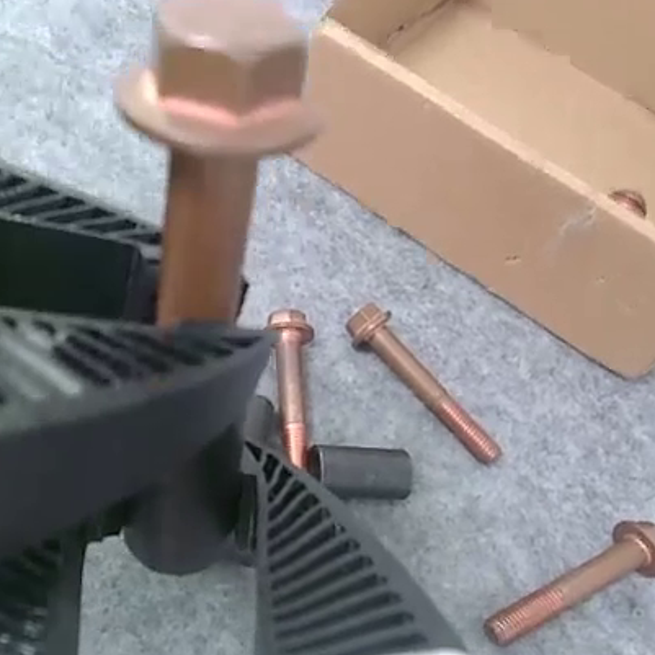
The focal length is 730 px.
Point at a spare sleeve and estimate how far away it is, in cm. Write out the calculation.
Location: (360, 469)
Edge pixels: (360, 446), (360, 497)
Size in pixels = 497 - 446 = 51 px
Physical size ~ 1.7 cm
Depth = focal length * physical size / size in pixels = 730 * 1.7 / 51 = 24.3 cm
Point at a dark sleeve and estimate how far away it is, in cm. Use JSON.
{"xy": [173, 552], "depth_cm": 11.9}
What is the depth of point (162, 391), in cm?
7.3
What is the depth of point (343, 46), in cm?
29.4
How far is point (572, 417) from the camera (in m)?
0.302
